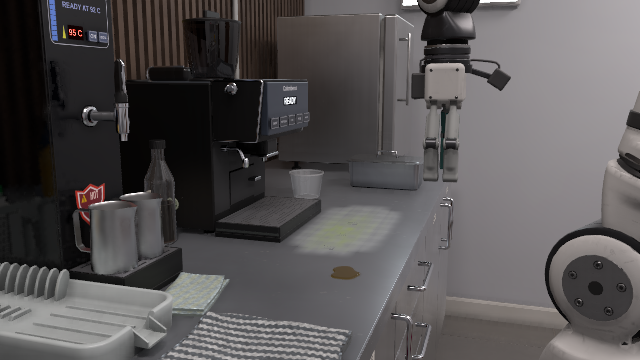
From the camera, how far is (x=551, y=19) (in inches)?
98.42

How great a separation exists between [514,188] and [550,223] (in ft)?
0.78

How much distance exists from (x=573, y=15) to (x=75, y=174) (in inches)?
91.61

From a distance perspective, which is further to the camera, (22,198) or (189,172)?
(189,172)

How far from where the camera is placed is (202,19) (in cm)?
127.7

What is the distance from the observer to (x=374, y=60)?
203.1 centimetres

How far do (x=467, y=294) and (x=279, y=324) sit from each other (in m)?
2.25

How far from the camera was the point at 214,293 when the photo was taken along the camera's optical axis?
35.41 inches

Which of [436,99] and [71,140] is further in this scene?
[71,140]

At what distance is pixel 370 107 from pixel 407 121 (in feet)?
1.12

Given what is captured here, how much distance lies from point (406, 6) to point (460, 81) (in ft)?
6.75

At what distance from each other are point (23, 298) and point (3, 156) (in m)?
0.23

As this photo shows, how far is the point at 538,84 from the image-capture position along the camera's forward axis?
2.56m

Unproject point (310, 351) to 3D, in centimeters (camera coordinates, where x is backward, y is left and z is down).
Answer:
(-70.3, 1.2, 22.0)

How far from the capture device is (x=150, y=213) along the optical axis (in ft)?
3.03

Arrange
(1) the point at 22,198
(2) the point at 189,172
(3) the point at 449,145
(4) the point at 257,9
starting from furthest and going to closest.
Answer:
(4) the point at 257,9
(2) the point at 189,172
(1) the point at 22,198
(3) the point at 449,145

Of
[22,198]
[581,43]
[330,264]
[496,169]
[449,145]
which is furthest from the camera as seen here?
[496,169]

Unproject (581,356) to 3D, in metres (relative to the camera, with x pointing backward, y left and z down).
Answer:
(-0.554, -0.264, 0.178)

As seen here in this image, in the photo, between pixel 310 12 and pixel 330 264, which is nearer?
pixel 330 264

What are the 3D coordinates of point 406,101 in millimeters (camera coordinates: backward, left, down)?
(-2061, -326, -295)

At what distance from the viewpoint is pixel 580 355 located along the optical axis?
0.56 meters

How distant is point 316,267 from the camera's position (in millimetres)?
1058

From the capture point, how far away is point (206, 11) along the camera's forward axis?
131.0 cm
